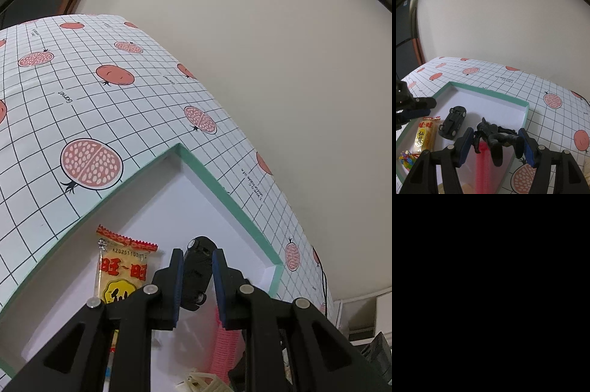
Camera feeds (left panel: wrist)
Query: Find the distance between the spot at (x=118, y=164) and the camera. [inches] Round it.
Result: 7 in
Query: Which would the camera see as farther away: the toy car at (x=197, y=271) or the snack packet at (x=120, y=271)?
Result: the toy car
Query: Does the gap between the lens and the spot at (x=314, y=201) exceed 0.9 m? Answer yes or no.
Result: no
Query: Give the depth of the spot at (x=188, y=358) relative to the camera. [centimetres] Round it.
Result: 14 cm
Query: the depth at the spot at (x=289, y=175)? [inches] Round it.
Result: 16 in
